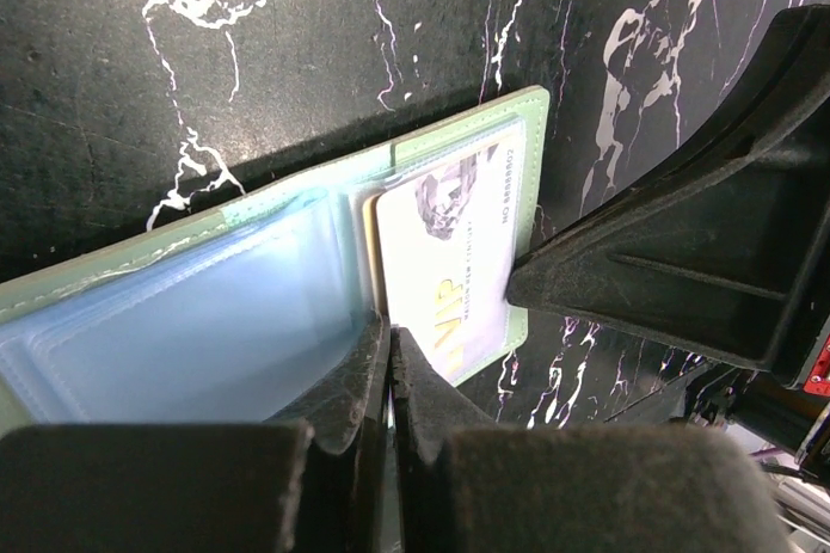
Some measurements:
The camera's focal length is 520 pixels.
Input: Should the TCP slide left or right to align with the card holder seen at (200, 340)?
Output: I'd say left.
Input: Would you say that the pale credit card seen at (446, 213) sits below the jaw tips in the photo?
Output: No.
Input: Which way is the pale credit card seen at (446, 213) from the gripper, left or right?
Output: Should be right.
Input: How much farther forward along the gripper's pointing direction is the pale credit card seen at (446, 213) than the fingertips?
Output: 3 cm forward.
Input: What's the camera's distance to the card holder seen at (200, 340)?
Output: About 12 cm from the camera.
